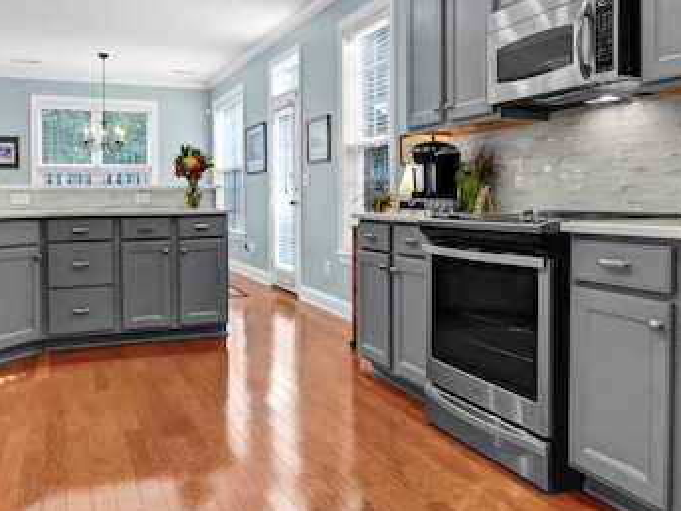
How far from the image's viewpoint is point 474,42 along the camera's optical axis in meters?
3.19

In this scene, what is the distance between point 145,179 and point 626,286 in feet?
29.3

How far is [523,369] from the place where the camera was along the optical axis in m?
2.45

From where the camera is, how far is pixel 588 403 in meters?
2.24

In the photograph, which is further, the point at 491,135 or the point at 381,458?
the point at 491,135

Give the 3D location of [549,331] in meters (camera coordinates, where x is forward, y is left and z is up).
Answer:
(2.33, -0.70, -0.25)

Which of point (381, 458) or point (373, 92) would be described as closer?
point (381, 458)

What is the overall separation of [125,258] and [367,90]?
2.24 m

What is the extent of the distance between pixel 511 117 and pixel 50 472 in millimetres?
2422

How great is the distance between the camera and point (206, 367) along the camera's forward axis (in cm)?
393

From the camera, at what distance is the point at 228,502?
88.4 inches

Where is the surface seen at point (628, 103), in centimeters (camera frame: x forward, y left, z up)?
(280, -119, 63)

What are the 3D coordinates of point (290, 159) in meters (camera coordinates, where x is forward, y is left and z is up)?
(6.90, 0.53, 1.00)

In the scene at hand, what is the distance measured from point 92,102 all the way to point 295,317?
5.88m

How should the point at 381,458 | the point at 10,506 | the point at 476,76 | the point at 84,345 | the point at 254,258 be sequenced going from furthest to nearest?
the point at 254,258, the point at 84,345, the point at 476,76, the point at 381,458, the point at 10,506

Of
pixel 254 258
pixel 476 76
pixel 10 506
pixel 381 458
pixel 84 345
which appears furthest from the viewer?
pixel 254 258

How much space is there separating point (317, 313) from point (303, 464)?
312cm

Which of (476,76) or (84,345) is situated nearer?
(476,76)

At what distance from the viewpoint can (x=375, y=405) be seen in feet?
10.7

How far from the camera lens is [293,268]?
682 cm

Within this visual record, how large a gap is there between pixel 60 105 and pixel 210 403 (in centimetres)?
758

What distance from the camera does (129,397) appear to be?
3340mm

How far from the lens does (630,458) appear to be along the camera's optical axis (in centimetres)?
210
